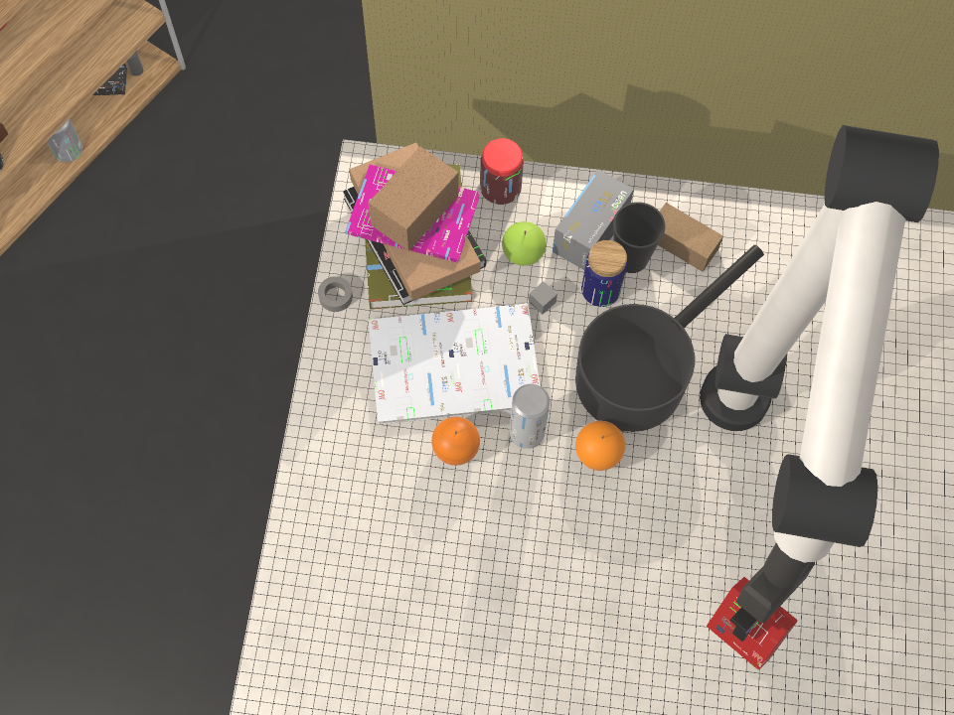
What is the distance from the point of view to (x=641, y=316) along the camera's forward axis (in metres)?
2.05

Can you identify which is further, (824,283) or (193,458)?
(193,458)

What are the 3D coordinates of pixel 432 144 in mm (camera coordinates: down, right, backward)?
(-424, -88, -2720)

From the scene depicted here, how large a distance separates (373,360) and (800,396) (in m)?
0.65

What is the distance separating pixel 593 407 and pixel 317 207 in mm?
1165

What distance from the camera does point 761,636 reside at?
1.54 meters

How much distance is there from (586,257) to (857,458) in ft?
2.79

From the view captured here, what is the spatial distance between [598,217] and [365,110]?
1.13 meters

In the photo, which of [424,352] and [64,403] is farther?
[64,403]

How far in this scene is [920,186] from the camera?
4.104 feet

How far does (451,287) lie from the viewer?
6.917ft

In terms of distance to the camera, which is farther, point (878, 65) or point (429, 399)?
point (878, 65)

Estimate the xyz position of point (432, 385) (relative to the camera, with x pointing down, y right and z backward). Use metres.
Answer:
(0.043, -0.067, -2.060)

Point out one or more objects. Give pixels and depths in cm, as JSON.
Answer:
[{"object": "pot", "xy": [644, 357], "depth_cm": 209.1}, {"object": "book", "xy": [451, 362], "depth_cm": 207.5}]

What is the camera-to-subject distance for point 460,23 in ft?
7.70

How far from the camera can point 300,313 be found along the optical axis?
113.50 inches

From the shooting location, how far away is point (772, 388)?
1.92m

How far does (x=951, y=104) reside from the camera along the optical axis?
237.9 cm
